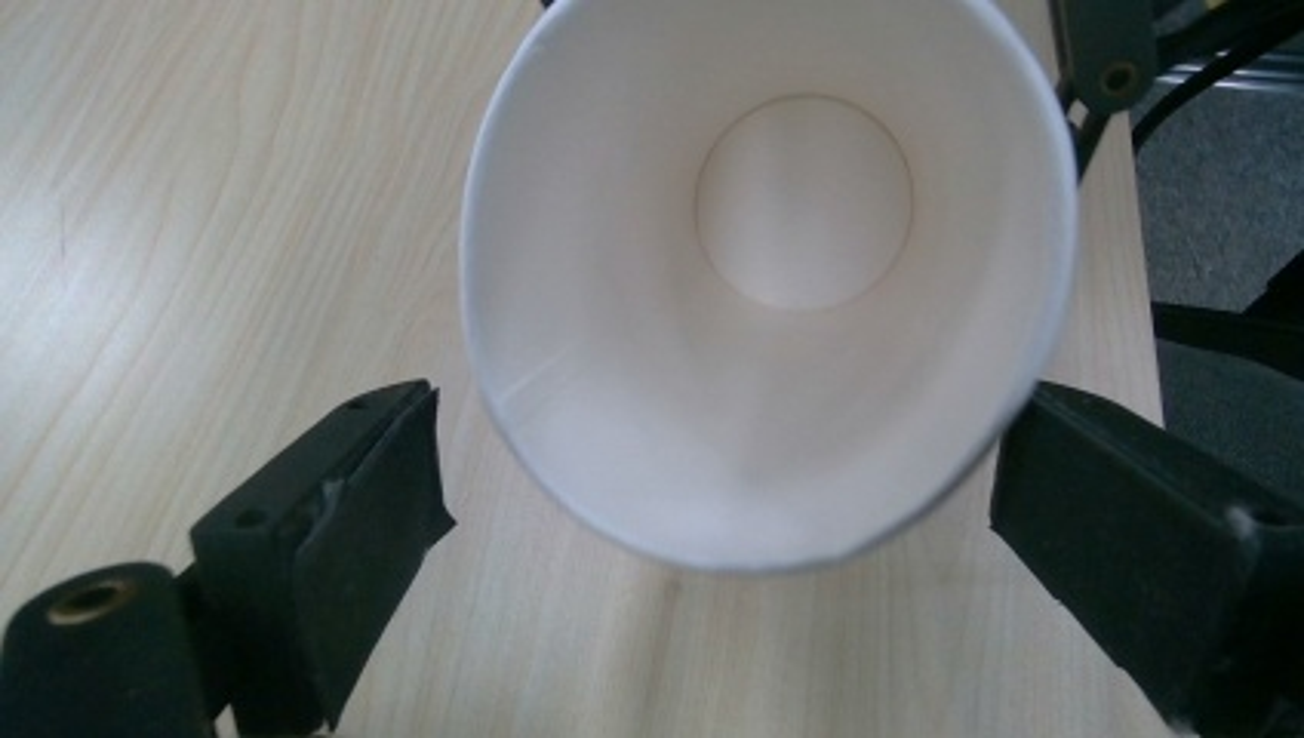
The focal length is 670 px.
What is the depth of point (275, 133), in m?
0.278
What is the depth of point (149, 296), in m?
0.249
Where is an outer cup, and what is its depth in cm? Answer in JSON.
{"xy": [755, 385], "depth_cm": 12.5}
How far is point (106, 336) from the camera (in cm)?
24.2
